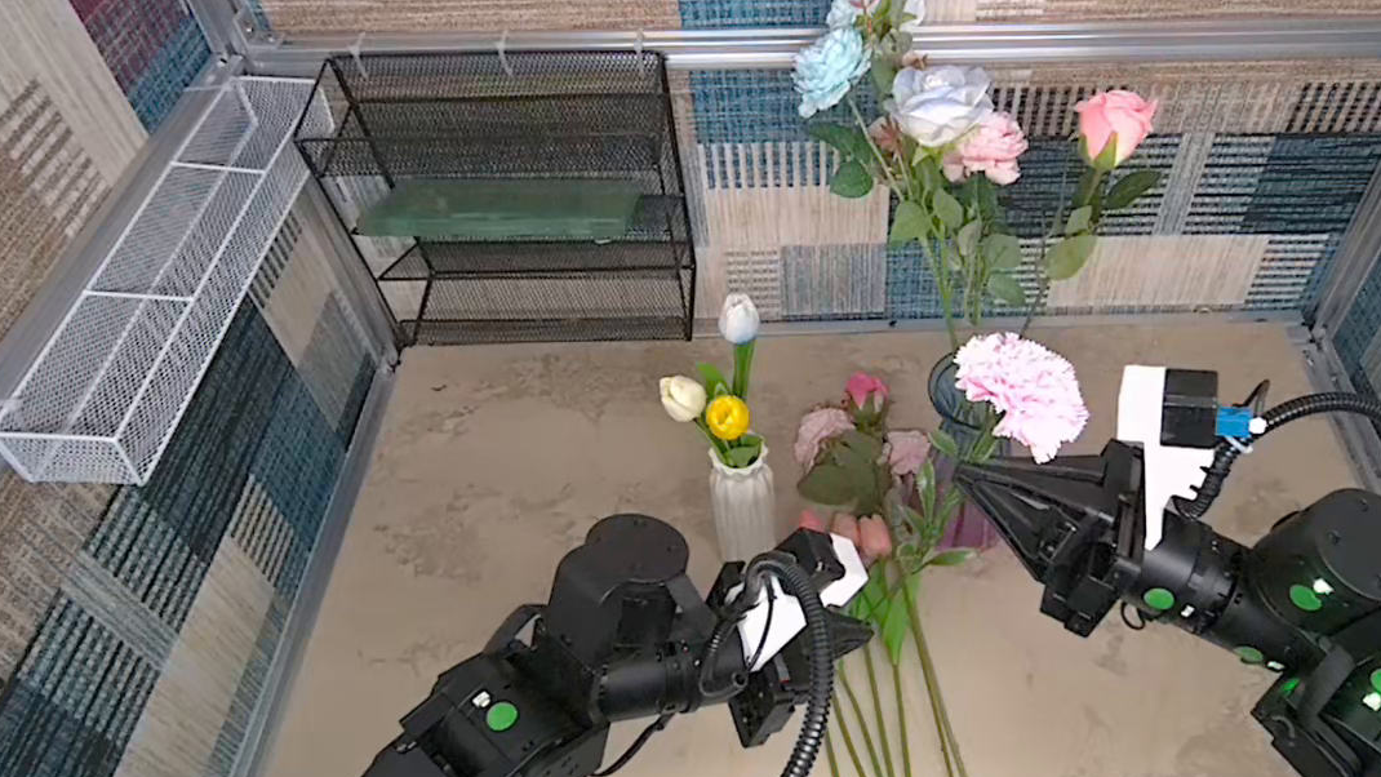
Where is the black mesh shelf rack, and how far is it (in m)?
(540, 195), 1.087 m
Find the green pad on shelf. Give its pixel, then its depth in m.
(408, 208), 1.001 m
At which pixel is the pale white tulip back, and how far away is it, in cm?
(740, 323), 81.4 cm
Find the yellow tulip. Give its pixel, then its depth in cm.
(728, 417), 73.7 cm
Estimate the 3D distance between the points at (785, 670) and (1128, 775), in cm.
45.1
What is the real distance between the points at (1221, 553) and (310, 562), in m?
0.964
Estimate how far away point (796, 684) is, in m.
0.582
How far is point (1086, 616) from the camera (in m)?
0.520
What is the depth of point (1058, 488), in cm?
52.7
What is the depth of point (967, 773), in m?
0.880
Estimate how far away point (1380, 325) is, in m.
1.160
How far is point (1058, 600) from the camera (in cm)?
52.5
